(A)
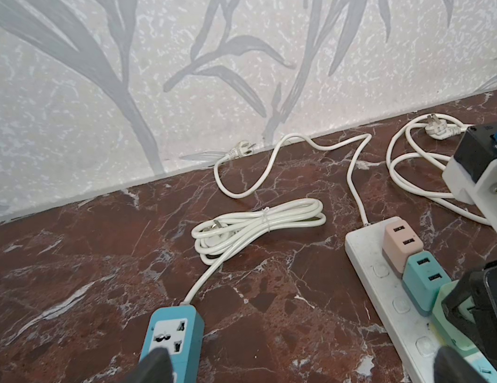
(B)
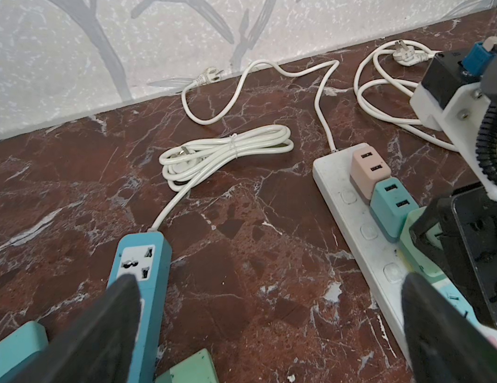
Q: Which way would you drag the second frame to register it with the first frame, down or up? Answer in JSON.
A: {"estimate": "down"}
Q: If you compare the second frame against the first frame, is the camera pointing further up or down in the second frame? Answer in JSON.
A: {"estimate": "down"}
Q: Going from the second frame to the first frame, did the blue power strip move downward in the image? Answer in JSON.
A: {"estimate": "yes"}
